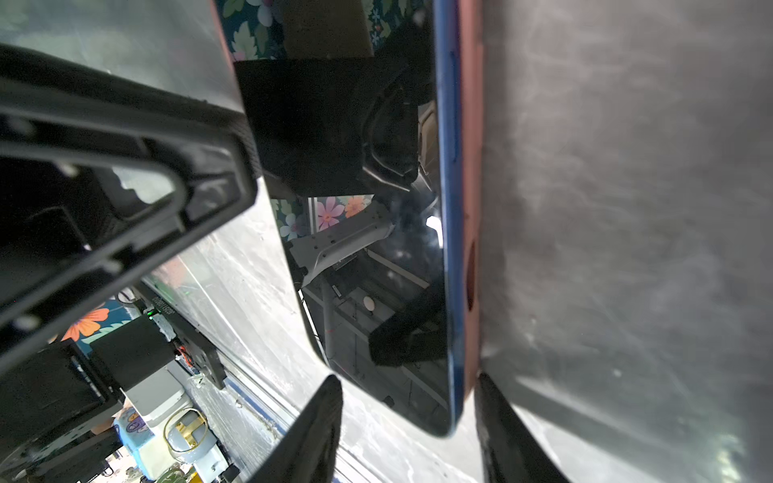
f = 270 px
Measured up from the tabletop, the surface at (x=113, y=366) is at 6 cm.
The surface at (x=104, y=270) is 6 cm above the tabletop.
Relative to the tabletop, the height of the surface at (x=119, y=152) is 5 cm.
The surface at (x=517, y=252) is 0 cm above the tabletop.
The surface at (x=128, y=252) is 6 cm above the tabletop.
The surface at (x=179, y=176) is 4 cm above the tabletop.
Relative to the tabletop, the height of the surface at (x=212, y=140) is 4 cm.
